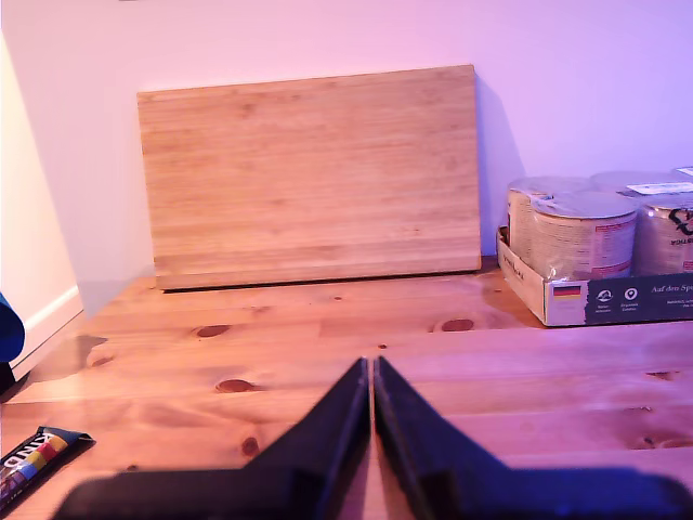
Does point 308,380 lie farther from the camera than point 77,374?
Answer:
no
Does point 95,283 lie farther from the camera than point 141,30?
Answer:
yes
What's the distance from my viewpoint to point 8,85 in cm? Just the number.
Answer:
72.6
Is point 352,41 nearer than 200cm to the camera or not?
Answer:
yes
Quick one: depth of point 550,79 in cm? Just the number.
Answer:
70.1
So how far is point 308,380 from point 141,30 in cm? Just the number.
Answer:
57.0
